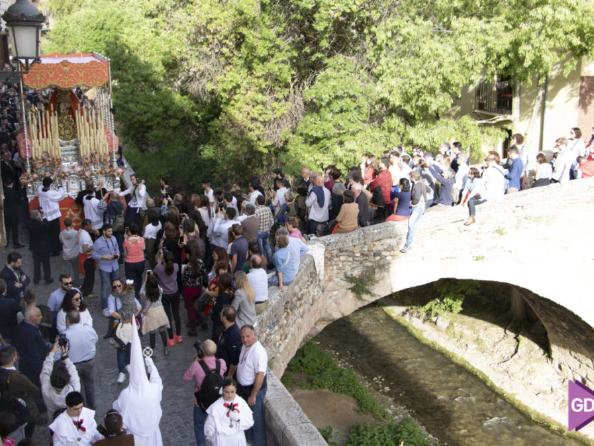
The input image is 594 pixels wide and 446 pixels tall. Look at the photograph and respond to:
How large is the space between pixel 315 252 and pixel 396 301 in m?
8.61

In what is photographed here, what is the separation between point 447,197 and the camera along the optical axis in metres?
12.8

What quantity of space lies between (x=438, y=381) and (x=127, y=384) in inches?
381

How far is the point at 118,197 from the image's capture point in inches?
449

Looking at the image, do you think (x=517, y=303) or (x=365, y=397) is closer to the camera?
(x=365, y=397)

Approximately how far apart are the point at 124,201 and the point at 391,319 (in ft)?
30.9

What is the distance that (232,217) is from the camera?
32.4 ft

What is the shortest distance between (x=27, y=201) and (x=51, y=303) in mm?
6785

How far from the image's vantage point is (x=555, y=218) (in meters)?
13.5

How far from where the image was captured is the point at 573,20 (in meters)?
15.7

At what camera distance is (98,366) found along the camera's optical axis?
27.7ft

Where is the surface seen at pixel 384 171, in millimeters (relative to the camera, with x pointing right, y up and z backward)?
(1647, 973, -12097)

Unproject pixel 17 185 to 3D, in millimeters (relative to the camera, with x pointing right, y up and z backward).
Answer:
(-6225, 826, -14248)

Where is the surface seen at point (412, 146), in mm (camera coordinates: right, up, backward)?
(3337, 2211, -18492)

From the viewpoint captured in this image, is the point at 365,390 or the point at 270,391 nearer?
the point at 270,391

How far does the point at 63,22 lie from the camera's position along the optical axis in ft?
104

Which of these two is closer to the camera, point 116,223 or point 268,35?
point 116,223

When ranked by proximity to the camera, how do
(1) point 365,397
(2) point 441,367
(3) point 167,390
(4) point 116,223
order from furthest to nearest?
(2) point 441,367 > (1) point 365,397 > (4) point 116,223 > (3) point 167,390

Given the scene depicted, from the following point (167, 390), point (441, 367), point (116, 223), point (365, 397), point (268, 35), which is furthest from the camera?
point (268, 35)

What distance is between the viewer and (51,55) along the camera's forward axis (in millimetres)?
14604

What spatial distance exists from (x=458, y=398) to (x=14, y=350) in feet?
37.8

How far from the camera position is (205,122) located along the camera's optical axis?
952 inches

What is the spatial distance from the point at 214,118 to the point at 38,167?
1005cm
